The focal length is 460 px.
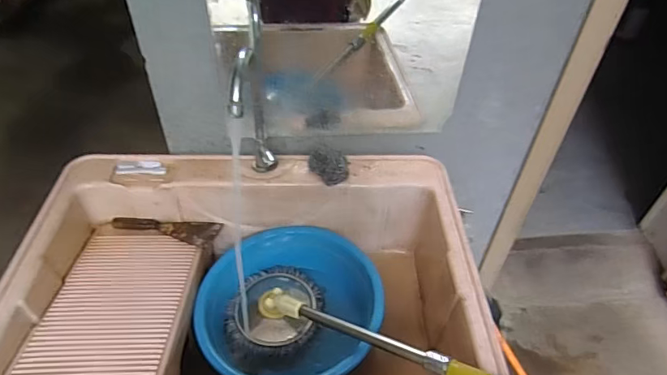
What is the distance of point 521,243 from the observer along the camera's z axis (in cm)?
192.6

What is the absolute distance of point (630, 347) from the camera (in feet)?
5.221

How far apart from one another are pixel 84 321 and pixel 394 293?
0.589m

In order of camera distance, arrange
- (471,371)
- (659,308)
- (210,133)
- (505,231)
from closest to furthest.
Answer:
1. (471,371)
2. (210,133)
3. (505,231)
4. (659,308)

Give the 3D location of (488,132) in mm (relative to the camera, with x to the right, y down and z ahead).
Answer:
(366, -129, 1073)

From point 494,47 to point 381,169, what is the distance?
0.331 meters

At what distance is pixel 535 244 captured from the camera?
1904mm

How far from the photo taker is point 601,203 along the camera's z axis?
187.3cm

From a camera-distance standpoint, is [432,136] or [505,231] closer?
[432,136]

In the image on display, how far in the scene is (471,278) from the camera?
78.8 cm

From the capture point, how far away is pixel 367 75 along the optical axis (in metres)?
1.476

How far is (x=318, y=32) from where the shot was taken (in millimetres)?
1427

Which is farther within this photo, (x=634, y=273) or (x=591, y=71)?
(x=634, y=273)

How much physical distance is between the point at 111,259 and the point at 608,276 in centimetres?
169.9

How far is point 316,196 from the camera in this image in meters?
0.963

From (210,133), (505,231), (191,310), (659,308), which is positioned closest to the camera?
(191,310)

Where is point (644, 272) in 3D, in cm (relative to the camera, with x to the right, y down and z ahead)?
(119.3, 32.5, 172.9)

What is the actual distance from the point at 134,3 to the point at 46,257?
46.1cm

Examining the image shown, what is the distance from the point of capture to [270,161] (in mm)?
904

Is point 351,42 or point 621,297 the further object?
point 621,297

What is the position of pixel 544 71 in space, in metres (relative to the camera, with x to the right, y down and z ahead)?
(0.442, -0.244, 0.951)

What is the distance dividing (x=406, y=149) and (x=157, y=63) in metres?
0.551

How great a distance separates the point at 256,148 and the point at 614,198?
5.325ft
